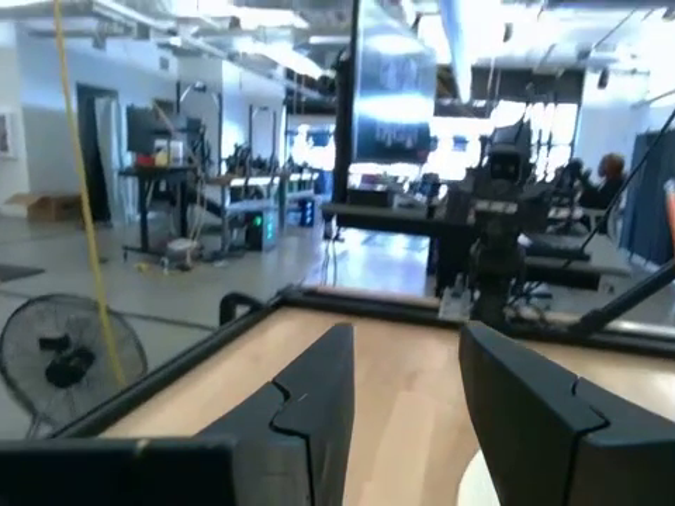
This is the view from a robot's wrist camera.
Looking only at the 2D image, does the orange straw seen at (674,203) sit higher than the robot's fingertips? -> Yes.
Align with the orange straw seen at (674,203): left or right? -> Hmm, right.
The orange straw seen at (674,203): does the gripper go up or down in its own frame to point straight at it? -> Go down.
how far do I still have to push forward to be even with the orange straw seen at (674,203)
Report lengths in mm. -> Close to 303 millimetres.
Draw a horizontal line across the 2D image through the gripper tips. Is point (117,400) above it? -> No.
